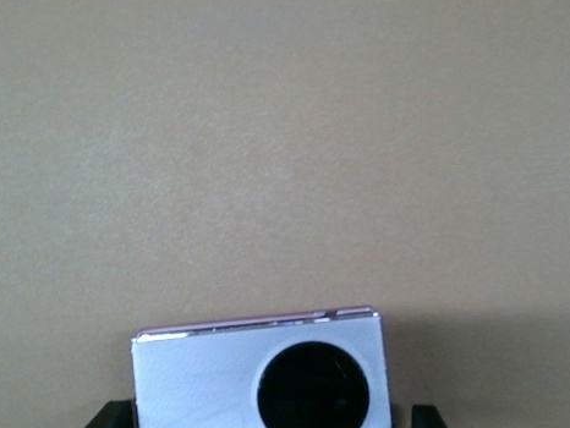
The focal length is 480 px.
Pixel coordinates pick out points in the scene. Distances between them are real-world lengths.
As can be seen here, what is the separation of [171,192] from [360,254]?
6.5 centimetres

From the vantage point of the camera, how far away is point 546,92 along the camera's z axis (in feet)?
0.52

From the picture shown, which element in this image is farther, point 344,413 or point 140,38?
point 140,38

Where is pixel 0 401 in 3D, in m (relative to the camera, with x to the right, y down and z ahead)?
(-0.091, 0.060, 0.152)

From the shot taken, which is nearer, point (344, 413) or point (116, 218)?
point (344, 413)

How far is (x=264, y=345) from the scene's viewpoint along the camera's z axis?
0.13 m

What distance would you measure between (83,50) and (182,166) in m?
0.05

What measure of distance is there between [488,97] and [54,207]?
0.490 ft

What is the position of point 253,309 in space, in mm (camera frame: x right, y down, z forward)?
(-10, 31, 153)

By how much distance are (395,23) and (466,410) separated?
0.13 meters

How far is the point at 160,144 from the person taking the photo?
16.1cm

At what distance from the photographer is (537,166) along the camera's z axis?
0.16 meters

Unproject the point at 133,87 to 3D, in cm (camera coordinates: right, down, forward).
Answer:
(-5.0, -4.2, 16.3)

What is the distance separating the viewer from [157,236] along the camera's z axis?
0.16 meters

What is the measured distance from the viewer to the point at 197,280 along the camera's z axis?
0.15m

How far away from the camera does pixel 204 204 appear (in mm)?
158

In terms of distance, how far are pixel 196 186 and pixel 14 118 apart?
2.57 inches

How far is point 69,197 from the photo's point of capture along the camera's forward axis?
0.523 feet

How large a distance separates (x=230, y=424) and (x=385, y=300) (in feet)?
0.20

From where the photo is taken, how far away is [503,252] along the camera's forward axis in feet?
0.50

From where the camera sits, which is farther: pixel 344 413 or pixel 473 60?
pixel 473 60
